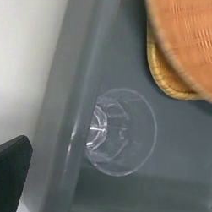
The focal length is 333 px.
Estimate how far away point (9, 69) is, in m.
0.34
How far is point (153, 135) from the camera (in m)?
0.45
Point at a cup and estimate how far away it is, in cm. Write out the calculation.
Location: (119, 132)
Opposite edges: (112, 175), (133, 90)
Size in pixels = √((133 − 112)² + (175 − 90)²) = 88 px
Actual size ≈ 11.0 cm
Distance from the camera = focal length × actual size ÷ size in pixels = 333 × 11.0 ÷ 88 = 41.6 cm
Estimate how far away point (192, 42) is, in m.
0.45
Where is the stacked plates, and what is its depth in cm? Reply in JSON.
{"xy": [209, 26], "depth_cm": 48.0}
